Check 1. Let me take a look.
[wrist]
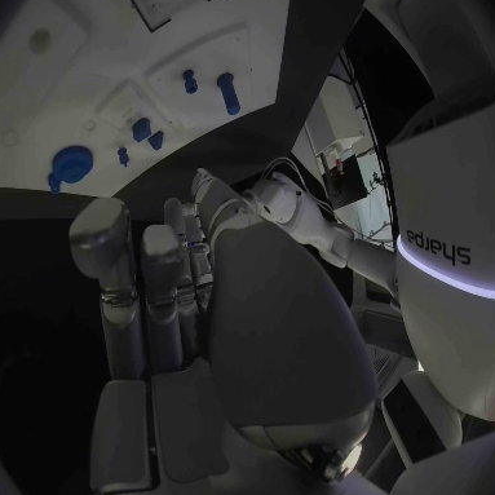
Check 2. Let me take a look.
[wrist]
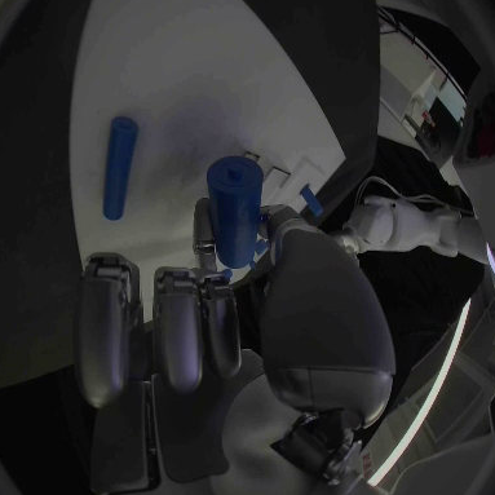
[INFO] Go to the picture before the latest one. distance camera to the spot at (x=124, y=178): 276 mm
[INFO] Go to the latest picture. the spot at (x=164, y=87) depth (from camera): 68 mm
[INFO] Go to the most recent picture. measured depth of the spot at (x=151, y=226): 136 mm
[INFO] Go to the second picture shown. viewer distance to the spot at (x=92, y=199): 82 mm
